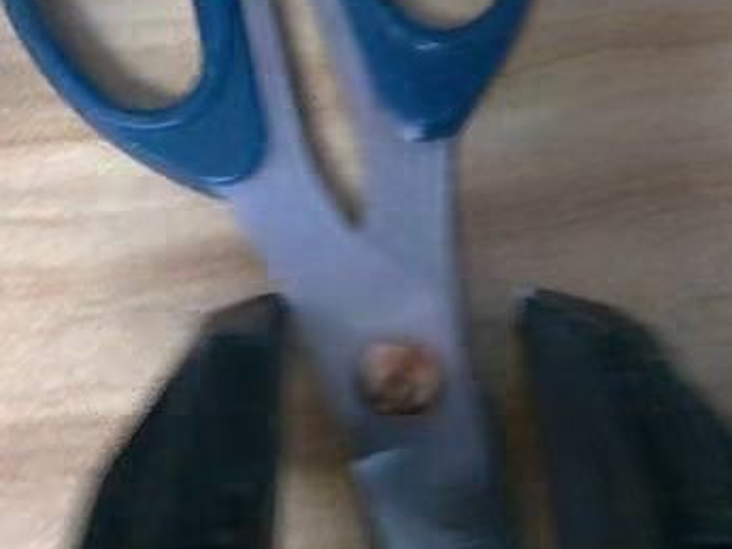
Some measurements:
The scene depth at the dark blue-handled scissors located at [292, 52] is 12.0 centimeters.
From where the picture was taken, the spot at pixel [626, 107] is about 11.7 centimeters away.
Between the dark blue-handled scissors located at [292, 52] and the spot at pixel [722, 43], the distance is 6.1 centimeters.
The z-distance from the camera to the spot at pixel [164, 75] is 12.2 centimeters.
Looking through the camera, the spot at pixel [599, 345] is about 9.7 centimeters away.
The scene depth at the spot at pixel [132, 341] is 11.8 centimeters.
